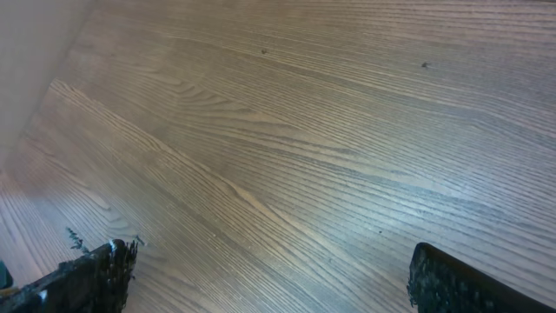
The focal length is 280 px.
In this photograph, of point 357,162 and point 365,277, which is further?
point 357,162

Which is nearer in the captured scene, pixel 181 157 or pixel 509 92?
pixel 509 92

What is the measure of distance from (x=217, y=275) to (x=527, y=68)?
0.480 m

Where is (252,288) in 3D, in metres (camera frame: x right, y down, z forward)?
(-0.032, 0.186, 0.391)

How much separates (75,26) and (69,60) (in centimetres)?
10.4

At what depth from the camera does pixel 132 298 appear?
47.2cm

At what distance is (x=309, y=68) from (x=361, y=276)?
0.308 m

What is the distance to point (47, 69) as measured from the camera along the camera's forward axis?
0.782 meters

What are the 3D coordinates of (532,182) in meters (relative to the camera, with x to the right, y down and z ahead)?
(0.273, 0.029, 0.296)

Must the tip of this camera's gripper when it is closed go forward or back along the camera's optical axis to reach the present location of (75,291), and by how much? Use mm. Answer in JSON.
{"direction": "back", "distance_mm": 25}

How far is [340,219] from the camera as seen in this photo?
0.366m

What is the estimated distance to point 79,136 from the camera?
0.658 metres

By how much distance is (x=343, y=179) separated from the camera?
1.241 feet

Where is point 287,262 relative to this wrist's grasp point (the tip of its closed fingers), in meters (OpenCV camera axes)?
(0.016, 0.110, 0.286)

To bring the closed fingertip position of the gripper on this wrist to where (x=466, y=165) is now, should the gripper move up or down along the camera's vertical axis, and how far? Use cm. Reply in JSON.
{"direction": "up", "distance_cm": 2.2}

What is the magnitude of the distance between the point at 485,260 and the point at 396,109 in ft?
0.653

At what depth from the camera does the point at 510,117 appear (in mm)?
319

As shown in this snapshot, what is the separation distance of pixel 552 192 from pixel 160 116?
59.2 cm

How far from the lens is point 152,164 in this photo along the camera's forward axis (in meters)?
0.533

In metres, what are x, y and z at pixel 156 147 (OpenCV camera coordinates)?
(-0.228, -0.014, 0.540)

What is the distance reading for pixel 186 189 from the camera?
1.588 feet

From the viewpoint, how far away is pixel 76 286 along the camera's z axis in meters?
0.070

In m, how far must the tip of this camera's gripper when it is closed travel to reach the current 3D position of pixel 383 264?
0.287

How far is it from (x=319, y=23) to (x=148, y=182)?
0.412 m

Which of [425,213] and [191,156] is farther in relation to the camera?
[191,156]

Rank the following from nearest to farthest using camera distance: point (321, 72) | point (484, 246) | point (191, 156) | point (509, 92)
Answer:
point (484, 246), point (509, 92), point (321, 72), point (191, 156)

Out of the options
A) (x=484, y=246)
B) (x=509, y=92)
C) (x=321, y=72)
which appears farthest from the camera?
(x=321, y=72)
